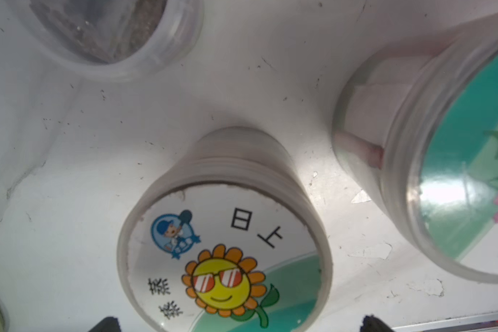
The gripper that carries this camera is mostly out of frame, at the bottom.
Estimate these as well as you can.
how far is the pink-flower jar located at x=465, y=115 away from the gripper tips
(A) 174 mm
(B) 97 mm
(B) 97 mm
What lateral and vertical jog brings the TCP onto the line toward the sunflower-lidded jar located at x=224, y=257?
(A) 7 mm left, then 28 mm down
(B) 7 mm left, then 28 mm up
(B) 7 mm left, then 28 mm up
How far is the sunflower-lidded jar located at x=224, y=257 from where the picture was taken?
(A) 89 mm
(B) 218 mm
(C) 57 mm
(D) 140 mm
(A) 89 mm
